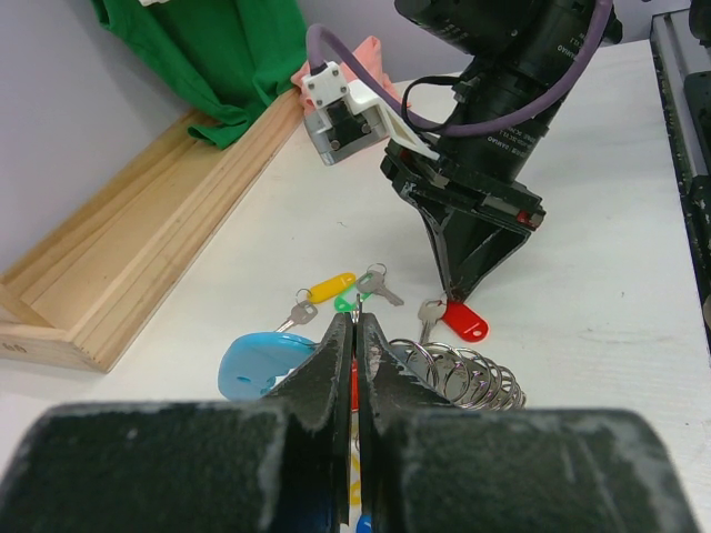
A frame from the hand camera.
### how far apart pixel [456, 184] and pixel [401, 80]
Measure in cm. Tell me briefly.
Close to 54.9 centimeters.

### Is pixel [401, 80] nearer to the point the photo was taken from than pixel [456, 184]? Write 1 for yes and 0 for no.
0

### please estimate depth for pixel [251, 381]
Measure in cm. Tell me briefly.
18.6 centimeters, roughly.

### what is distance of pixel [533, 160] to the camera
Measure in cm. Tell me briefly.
Somewhere near 44.7 centimeters.

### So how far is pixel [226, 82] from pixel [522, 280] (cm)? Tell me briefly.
Close to 60.8 centimeters.

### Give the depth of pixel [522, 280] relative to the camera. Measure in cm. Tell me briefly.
That's 33.9 centimeters.

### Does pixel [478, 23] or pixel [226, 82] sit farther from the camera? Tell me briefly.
Pixel [226, 82] is deeper.

